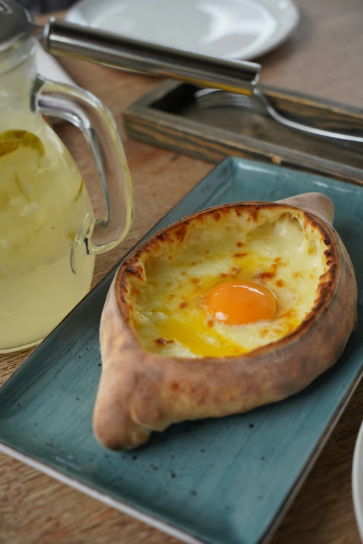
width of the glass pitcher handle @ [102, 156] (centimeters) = 1.8
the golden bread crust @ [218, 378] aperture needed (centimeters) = 10.8
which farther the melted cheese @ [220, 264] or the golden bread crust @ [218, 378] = melted cheese
